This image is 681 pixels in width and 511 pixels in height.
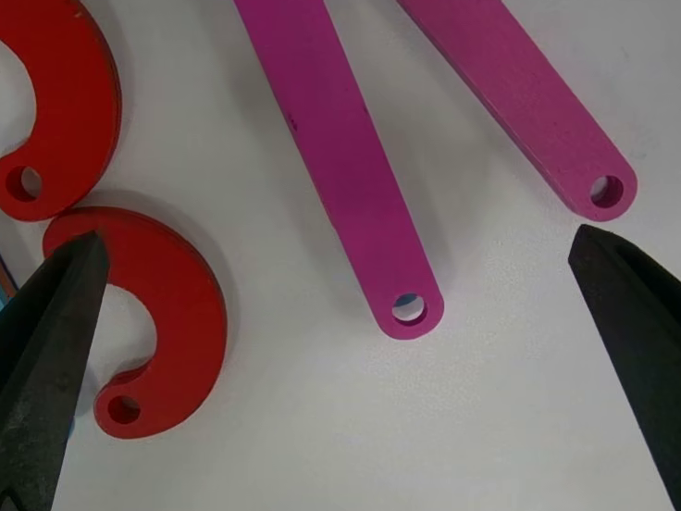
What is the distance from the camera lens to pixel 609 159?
165mm

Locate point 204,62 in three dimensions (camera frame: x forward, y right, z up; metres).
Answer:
(0.156, -0.036, 0.051)

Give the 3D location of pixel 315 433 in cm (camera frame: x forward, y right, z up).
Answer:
(19.1, -0.8, -5.7)

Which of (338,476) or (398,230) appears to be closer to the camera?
(398,230)

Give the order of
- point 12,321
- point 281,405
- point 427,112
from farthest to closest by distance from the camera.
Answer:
point 281,405
point 427,112
point 12,321

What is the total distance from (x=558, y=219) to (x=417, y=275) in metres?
0.045

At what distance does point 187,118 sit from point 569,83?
0.340 feet

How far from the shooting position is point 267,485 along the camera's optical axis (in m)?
0.195

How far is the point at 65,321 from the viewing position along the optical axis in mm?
93

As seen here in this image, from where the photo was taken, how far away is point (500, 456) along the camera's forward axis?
198 mm

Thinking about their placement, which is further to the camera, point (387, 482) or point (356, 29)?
point (387, 482)

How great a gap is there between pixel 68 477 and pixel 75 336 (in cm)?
11.6

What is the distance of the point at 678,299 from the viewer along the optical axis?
0.322 feet

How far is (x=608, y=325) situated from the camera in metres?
0.112

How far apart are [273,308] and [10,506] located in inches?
4.26

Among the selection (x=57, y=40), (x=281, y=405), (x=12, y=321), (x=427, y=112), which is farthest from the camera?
(x=281, y=405)

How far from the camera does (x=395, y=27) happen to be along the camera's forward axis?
15.8 cm

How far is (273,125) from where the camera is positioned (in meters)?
0.162

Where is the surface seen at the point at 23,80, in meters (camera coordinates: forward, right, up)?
(0.153, -0.084, 0.047)

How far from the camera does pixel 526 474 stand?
201 mm

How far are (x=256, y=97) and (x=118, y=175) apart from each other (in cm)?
4.4

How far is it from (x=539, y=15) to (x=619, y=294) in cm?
8.8

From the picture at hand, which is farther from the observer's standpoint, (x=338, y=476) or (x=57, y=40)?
(x=338, y=476)
